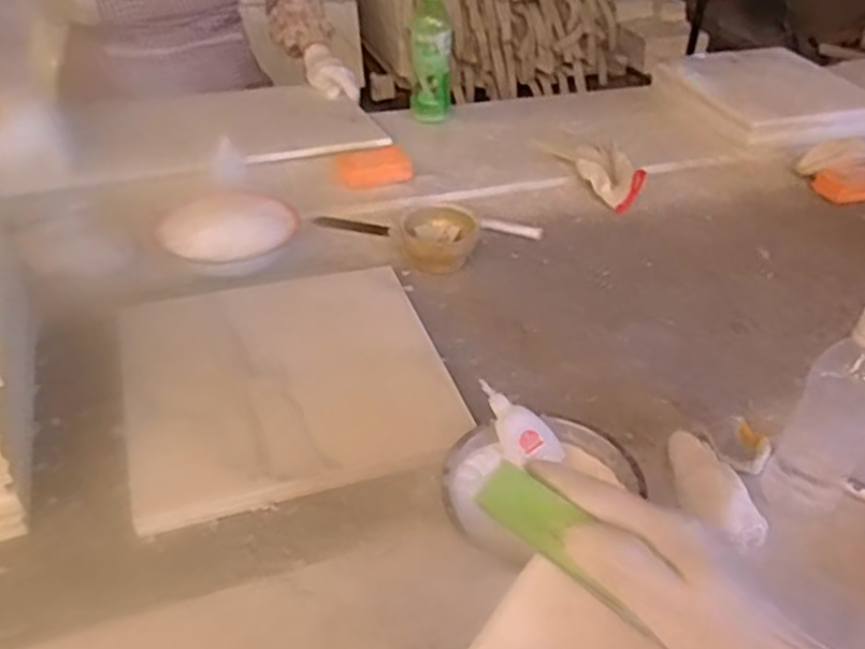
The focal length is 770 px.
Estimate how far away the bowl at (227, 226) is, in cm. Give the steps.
Endpoints: (156, 230), (298, 230)
Physical size ≈ 16.9 cm
Apparent size = 298 - 156 = 142 px
Distance = focal length * physical size / apparent size = 770 * 16.9 / 142 = 91.6 cm
